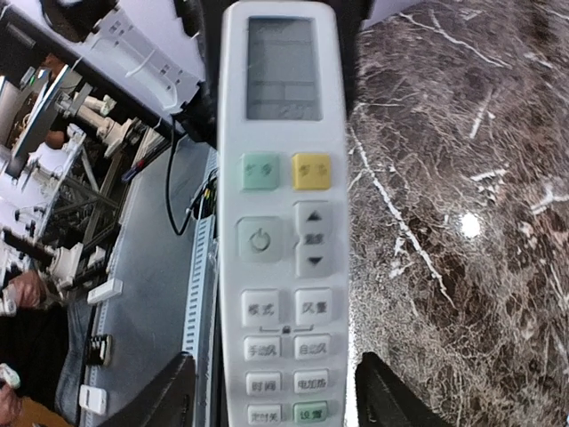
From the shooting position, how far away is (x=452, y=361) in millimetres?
207

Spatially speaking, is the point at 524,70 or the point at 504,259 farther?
the point at 524,70

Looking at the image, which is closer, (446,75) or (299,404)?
(299,404)

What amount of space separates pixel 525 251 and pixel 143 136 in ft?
4.225

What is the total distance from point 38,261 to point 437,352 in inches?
45.19

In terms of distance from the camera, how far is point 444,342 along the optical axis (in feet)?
0.723

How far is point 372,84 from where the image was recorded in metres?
0.427

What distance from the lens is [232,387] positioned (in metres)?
0.076

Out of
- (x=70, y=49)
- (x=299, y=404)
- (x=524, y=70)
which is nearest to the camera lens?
(x=299, y=404)

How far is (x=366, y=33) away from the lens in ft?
1.653

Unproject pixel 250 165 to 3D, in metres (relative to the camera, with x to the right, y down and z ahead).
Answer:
(-0.007, -0.013, 0.079)

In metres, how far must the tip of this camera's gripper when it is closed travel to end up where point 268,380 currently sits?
0.019

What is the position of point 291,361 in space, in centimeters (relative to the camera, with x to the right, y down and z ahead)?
(0.4, 4.0, 7.7)

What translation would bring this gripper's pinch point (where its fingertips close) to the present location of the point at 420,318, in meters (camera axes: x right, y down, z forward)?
(0.130, 0.042, 0.151)

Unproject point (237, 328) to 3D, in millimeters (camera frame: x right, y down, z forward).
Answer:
(-10, 30, 77)

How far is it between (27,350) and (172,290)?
67.4 centimetres

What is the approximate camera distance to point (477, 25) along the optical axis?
0.340 metres

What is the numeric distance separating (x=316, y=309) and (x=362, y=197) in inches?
11.34

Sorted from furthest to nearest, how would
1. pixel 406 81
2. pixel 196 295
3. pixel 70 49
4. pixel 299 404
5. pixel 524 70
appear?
pixel 70 49, pixel 196 295, pixel 406 81, pixel 524 70, pixel 299 404

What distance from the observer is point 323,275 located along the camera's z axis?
0.258ft

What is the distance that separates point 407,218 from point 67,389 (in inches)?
38.97

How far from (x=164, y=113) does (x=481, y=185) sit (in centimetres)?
74.9

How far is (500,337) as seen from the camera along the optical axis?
19.0 cm

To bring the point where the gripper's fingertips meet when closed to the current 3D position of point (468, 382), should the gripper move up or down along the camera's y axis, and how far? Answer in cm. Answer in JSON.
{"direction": "down", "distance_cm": 8.6}

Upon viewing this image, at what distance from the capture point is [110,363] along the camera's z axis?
52.7 cm

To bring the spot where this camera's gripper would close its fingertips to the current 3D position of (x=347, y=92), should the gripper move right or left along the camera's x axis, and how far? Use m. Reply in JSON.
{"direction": "right", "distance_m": 0.022}

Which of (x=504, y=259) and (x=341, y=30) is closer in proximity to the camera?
(x=341, y=30)
